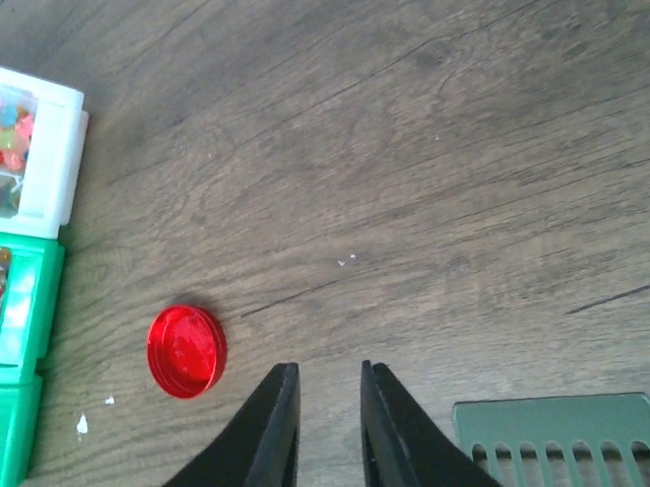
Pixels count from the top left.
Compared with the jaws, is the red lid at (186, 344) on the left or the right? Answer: Left.
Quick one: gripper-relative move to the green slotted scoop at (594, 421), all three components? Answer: 12.3 cm to the right, 7.9 cm down, 5.9 cm forward.
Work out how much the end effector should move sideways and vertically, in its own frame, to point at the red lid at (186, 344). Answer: 10.3 cm to the left, 11.7 cm down.
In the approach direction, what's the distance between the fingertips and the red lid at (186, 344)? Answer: ~15.6 cm.
